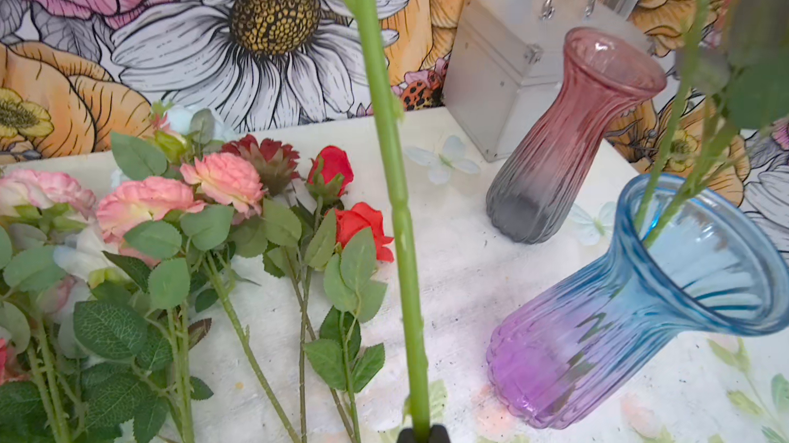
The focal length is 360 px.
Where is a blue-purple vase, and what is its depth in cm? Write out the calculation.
Position in the image: (589, 347)
Endpoints: (486, 353), (761, 230)
Span in the image = √((761 - 486)² + (353 - 230)²) = 301 px
True span ≈ 21.9 cm
Depth = focal length × true span / span in the image = 360 × 21.9 / 301 = 26.2 cm
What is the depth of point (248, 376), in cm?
31.4
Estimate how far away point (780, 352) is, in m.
0.459
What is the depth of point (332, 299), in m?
0.341
